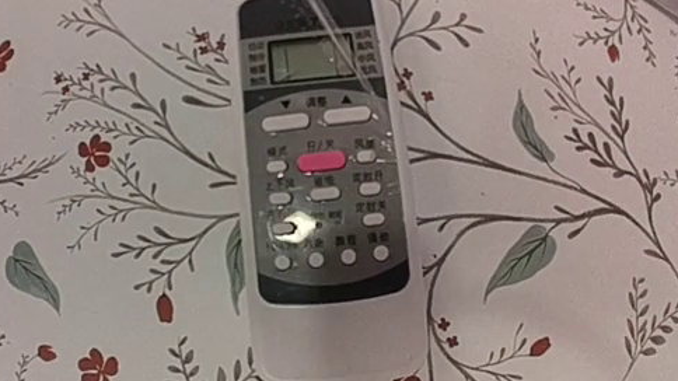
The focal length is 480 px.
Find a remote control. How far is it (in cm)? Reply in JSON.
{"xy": [335, 286], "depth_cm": 13.9}
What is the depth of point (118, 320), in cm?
16.2
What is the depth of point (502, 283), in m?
0.15
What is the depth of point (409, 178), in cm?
14.2
